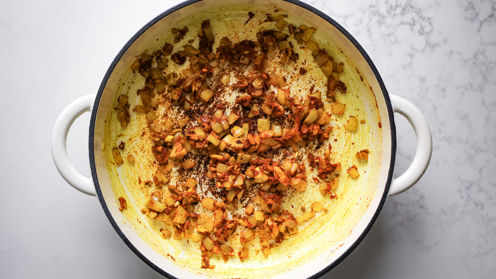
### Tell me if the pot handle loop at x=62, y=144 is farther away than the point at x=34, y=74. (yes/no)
no

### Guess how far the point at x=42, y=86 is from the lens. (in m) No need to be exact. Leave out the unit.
0.59

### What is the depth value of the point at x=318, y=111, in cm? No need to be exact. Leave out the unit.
57

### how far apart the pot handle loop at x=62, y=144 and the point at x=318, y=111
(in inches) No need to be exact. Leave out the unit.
11

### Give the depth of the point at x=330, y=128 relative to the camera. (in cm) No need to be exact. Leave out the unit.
58

